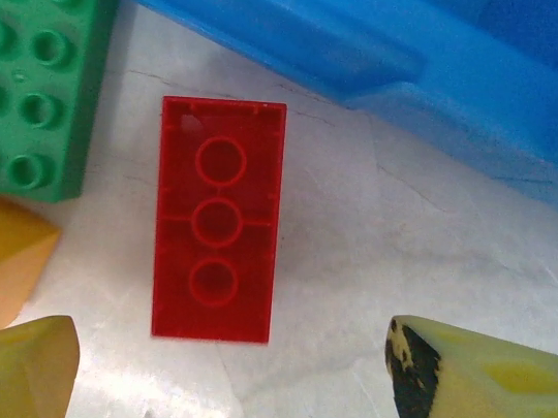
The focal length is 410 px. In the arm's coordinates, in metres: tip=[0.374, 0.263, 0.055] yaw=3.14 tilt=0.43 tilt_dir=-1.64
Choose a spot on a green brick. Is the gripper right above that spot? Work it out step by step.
Green brick: at (26, 70)
Where the gripper would land: (229, 314)
Error right in the image ≈ -0.054 m
Error up in the image ≈ 0.065 m
Image right, in the arm's axes = (cos(yaw), sin(yaw)) = (cos(3.14), sin(3.14)) = (-1.000, 0.002)
Image up, in the arm's axes = (-sin(yaw), cos(yaw)) = (-0.002, -1.000)
Move = error right × image right + error up × image up = -0.054 × (-1.000, 0.002) + 0.065 × (-0.002, -1.000) = (0.054, -0.065) m
New position = tip + move = (0.374, 0.263) + (0.054, -0.065) = (0.428, 0.198) m
Distance to move = √(0.054² + (-0.065)²) = 0.085 m
Lined up (within 0.02 m)? 0.085 ≥ 0.02, so no
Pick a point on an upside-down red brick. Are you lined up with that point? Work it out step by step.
Upside-down red brick: at (218, 218)
Where the gripper would land: (229, 314)
Error right in the image ≈ -0.003 m
Error up in the image ≈ 0.026 m
Image right, in the arm's axes = (cos(yaw), sin(yaw)) = (cos(3.14), sin(3.14)) = (-1.000, 0.002)
Image up, in the arm's axes = (-sin(yaw), cos(yaw)) = (-0.002, -1.000)
Move = error right × image right + error up × image up = -0.003 × (-1.000, 0.002) + 0.026 × (-0.002, -1.000) = (0.003, -0.026) m
New position = tip + move = (0.374, 0.263) + (0.003, -0.026) = (0.377, 0.237) m
Distance to move = √(0.003² + (-0.026)²) = 0.026 m
Lined up (within 0.02 m)? 0.026 ≥ 0.02, so no
